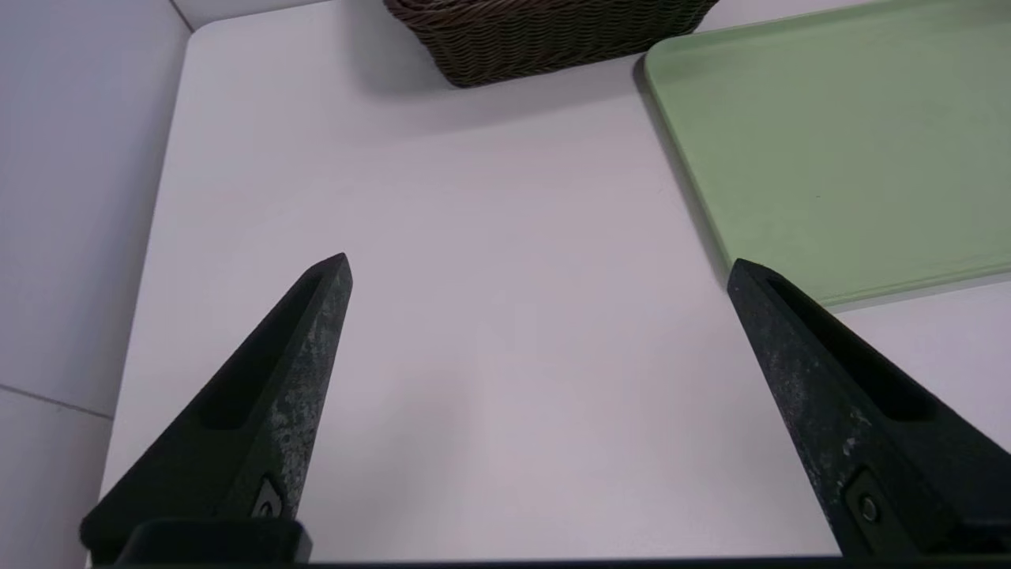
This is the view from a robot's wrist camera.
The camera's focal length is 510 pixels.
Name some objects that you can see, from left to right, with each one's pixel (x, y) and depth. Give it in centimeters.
- brown wicker basket: [473, 43], 39.3 cm
- green tray: [862, 151], 37.9 cm

